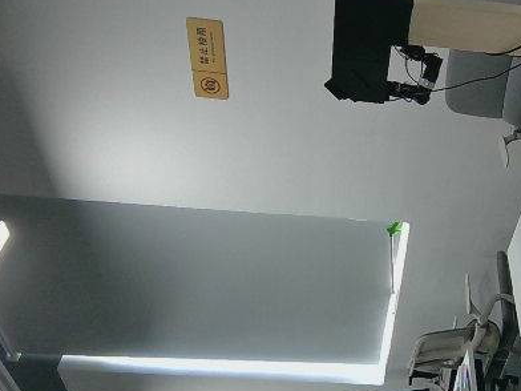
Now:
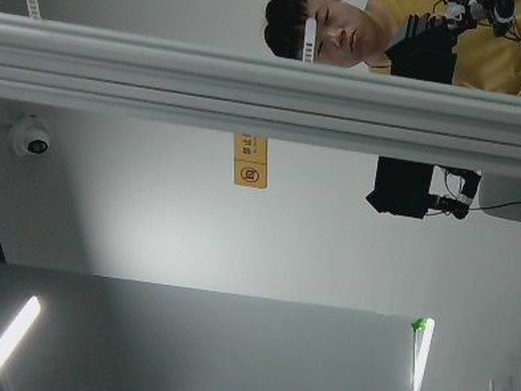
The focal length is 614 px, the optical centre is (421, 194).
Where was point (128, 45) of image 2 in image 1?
out of view
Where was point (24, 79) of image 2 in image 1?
out of view
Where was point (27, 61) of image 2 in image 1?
out of view
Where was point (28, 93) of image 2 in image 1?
out of view
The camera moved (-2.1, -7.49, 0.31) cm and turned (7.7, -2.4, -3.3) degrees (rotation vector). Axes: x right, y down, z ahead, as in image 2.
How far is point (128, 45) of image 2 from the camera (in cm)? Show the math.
Match in image 1: out of view, so can't triangulate
Depth ≈ 47.9 cm
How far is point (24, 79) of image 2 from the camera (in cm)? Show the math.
Match in image 1: out of view, so can't triangulate
Depth ≈ 49.3 cm
